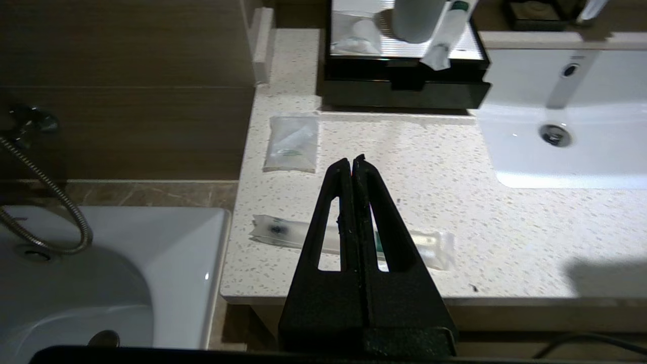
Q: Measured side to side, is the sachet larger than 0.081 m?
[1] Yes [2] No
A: 2
